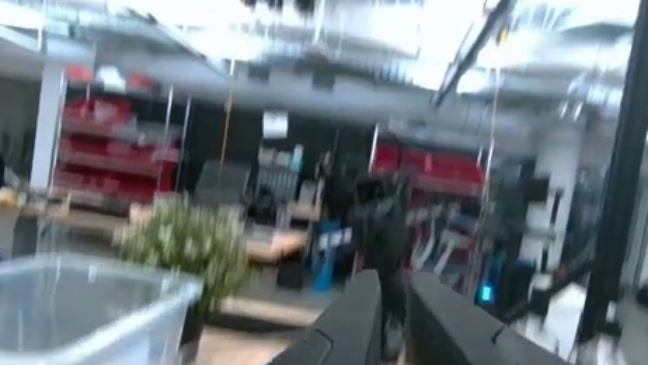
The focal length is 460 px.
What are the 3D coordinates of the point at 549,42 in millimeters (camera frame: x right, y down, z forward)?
(2269, -1404, 4509)

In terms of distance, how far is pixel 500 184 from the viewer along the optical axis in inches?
188.38

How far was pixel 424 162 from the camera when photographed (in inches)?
196.01

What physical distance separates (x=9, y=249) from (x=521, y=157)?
458.8cm

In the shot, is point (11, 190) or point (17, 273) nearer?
point (17, 273)

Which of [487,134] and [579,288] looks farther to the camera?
[487,134]

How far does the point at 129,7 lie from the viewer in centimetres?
524.4

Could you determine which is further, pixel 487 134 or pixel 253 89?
pixel 253 89

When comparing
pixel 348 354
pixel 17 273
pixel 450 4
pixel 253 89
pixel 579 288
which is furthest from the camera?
pixel 253 89

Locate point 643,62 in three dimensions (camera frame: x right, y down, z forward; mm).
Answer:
(502, -189, 690)

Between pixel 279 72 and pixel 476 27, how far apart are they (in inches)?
86.93

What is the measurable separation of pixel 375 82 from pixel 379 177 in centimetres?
465.1

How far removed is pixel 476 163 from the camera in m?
4.872

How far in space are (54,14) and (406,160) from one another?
14.101ft

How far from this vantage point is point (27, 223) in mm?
2621

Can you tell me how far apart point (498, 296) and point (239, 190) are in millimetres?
2736

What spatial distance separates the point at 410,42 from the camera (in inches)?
189.59

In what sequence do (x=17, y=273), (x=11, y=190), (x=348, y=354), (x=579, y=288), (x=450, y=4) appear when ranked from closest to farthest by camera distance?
(x=348, y=354)
(x=17, y=273)
(x=579, y=288)
(x=11, y=190)
(x=450, y=4)

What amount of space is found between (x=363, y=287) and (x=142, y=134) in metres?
5.818

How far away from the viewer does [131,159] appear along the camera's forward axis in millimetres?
5481

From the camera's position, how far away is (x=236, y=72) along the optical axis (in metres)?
5.381

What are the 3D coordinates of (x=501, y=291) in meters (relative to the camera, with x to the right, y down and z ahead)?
(1.784, 1.090, 4.382)

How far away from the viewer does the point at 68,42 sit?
5.530 metres
